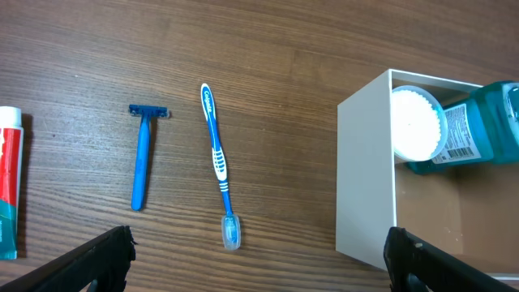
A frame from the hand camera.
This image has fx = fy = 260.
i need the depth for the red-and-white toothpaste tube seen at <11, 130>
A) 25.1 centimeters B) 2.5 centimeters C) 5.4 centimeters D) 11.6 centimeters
A)
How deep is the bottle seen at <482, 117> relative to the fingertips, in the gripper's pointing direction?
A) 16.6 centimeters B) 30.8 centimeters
A)
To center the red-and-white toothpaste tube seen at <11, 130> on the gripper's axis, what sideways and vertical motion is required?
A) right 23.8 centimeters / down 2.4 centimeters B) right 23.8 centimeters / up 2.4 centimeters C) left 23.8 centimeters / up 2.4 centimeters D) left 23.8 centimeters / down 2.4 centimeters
D)
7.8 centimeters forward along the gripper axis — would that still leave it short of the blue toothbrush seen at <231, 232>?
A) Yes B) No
A)
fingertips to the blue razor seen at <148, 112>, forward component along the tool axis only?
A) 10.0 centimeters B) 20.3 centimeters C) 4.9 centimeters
B)
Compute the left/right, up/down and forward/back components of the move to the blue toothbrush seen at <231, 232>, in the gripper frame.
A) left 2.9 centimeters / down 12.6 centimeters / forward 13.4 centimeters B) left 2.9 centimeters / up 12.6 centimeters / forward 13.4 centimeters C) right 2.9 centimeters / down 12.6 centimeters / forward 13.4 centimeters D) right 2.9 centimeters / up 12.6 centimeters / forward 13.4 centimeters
A)
